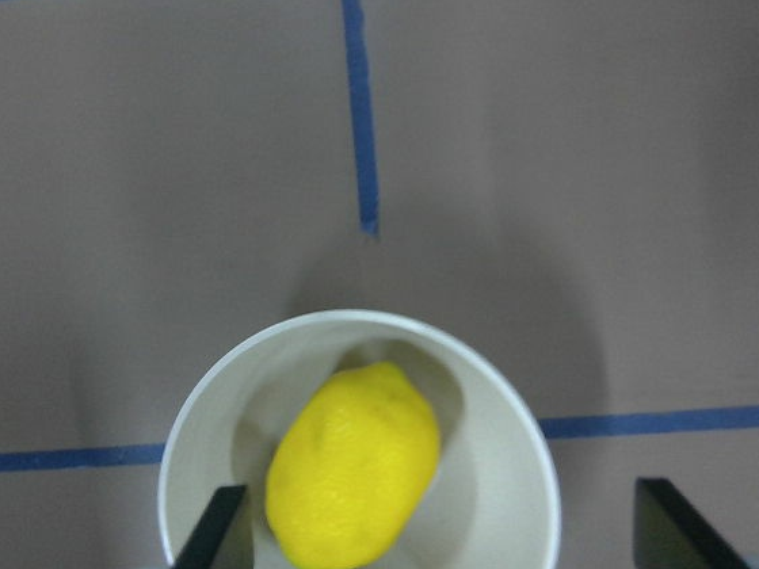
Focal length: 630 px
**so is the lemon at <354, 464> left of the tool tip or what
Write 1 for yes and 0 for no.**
1

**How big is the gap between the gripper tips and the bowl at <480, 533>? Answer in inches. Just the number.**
5.6

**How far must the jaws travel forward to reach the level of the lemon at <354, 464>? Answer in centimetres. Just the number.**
8.3

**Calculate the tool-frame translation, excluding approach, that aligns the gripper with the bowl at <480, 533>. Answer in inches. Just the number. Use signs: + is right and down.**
1.1, 2.9

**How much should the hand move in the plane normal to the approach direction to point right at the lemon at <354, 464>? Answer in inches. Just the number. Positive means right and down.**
-1.1, 1.1

